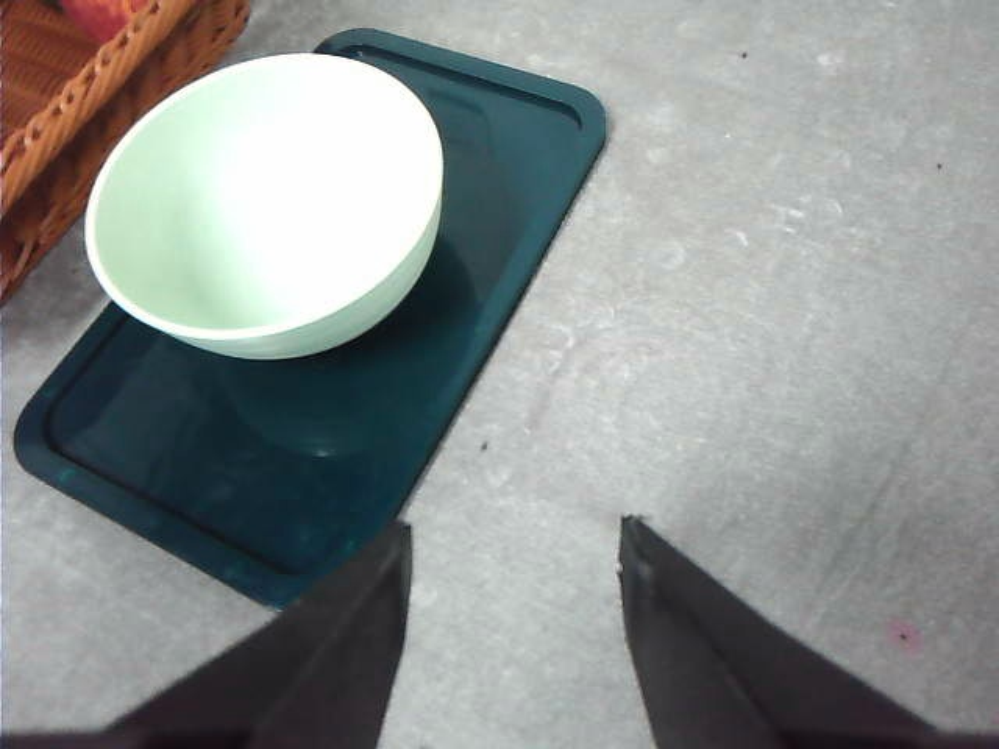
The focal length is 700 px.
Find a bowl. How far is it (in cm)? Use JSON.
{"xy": [266, 203], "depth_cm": 31.3}
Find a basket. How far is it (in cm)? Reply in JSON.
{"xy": [94, 78], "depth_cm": 29.8}
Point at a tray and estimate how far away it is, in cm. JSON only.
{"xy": [500, 188], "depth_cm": 32.8}
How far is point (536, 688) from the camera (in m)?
0.239
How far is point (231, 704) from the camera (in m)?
0.071
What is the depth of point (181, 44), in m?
0.348
